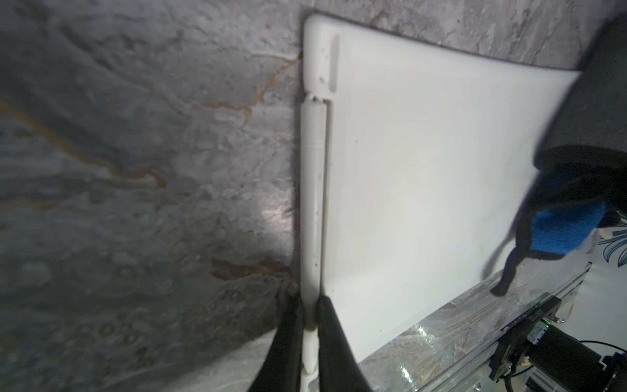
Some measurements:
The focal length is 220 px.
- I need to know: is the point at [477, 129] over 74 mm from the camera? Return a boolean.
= True
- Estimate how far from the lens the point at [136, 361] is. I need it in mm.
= 66
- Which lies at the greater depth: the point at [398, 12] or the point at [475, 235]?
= point at [475, 235]
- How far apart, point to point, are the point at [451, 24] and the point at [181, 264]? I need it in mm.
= 118
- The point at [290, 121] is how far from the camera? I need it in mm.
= 65
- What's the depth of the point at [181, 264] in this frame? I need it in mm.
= 63
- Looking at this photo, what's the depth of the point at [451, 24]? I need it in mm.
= 80
